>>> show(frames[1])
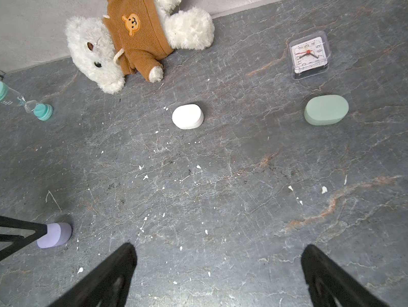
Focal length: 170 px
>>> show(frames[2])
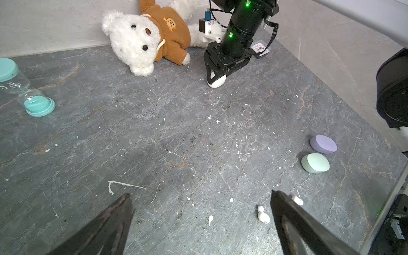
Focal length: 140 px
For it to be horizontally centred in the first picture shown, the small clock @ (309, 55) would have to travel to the left.
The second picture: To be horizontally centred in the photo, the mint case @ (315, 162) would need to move left.
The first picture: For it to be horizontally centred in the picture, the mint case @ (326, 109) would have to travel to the left.
